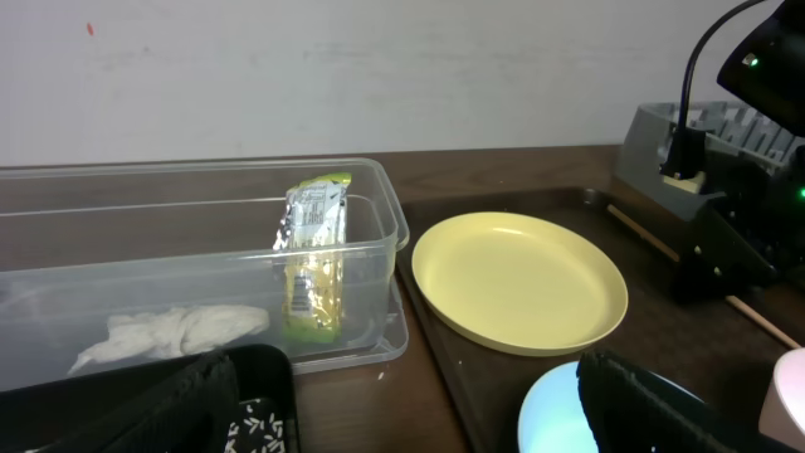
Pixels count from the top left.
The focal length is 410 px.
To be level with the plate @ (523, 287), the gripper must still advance 23.3cm.
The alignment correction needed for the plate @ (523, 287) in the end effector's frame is 10.6cm right and 13.6cm down.
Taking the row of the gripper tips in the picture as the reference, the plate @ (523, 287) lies above it.
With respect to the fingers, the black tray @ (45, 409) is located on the left.
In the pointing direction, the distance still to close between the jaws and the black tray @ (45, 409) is 8.8cm.
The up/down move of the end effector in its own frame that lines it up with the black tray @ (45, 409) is 11.9cm down.
